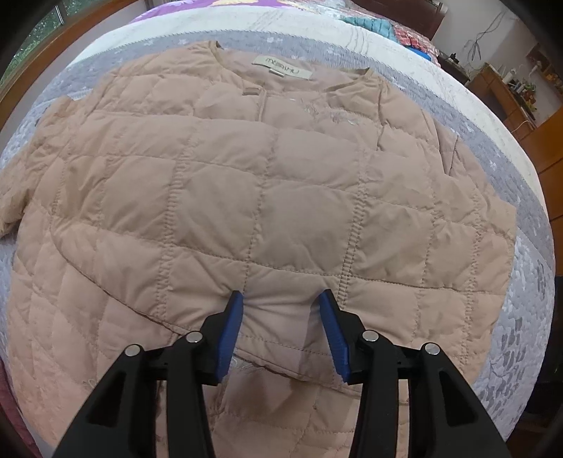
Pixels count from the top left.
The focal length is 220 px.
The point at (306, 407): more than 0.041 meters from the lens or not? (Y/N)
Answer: Y
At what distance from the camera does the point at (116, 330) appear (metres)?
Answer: 0.091
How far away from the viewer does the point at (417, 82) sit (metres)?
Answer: 0.204
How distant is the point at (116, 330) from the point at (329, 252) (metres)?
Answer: 0.134
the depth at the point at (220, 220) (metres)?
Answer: 0.113
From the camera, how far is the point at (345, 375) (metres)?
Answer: 0.064
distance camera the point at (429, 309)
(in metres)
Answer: 0.110
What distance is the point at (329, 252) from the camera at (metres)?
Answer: 0.114
